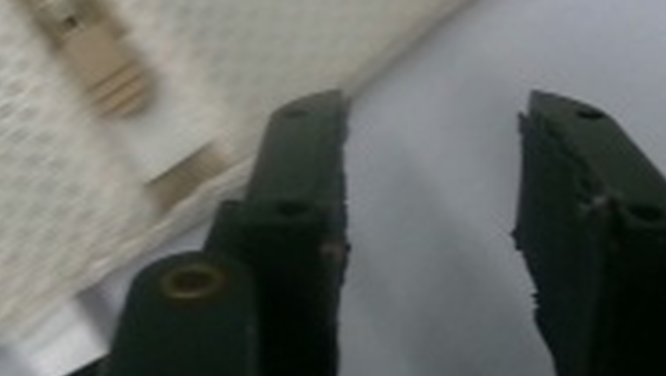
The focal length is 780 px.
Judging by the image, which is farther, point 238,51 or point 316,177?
point 238,51

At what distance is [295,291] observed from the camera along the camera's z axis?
0.253ft

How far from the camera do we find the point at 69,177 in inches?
5.81

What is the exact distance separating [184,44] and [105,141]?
2.5 centimetres

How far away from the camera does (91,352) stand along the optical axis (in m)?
0.139

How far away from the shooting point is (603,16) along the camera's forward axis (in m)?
0.161

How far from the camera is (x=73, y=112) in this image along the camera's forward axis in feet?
0.497

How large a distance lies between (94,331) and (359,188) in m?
0.054

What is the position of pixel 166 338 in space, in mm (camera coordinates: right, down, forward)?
(-14, 12, 66)

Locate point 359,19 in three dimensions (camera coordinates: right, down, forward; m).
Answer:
(0.006, -0.035, 0.157)

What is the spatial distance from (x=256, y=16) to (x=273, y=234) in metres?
0.091

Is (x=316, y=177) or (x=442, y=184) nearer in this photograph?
(x=316, y=177)

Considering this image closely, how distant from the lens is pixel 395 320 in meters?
0.144

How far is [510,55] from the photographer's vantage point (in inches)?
6.25

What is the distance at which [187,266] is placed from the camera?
0.246 ft

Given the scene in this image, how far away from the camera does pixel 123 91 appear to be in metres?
0.153

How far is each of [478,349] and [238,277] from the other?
0.081 m

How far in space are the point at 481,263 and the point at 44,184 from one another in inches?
3.27

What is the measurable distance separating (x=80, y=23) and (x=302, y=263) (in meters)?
0.102

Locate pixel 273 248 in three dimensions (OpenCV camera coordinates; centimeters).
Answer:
(-0.6, 0.6, 7.6)
